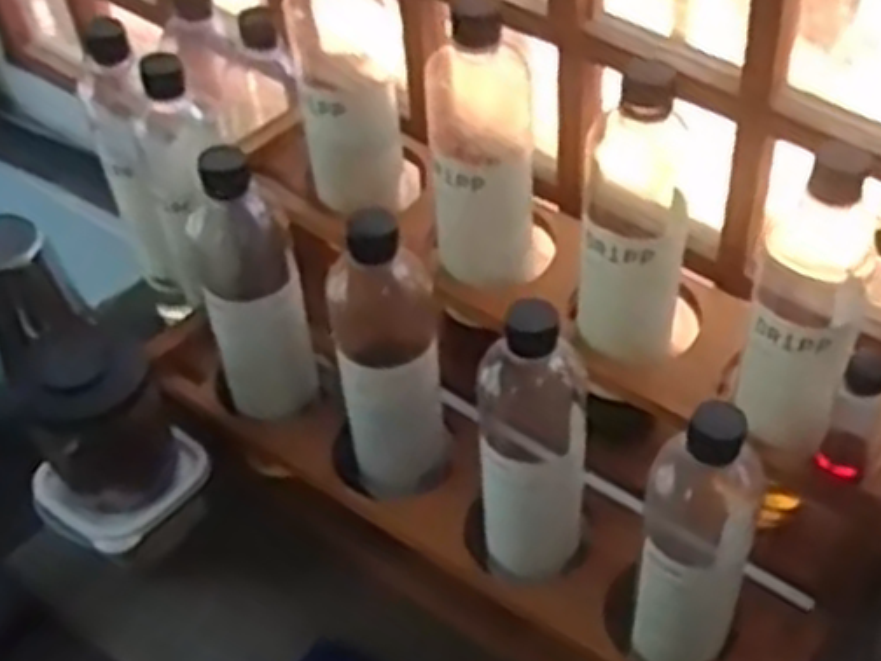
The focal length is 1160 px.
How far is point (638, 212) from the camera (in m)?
0.675
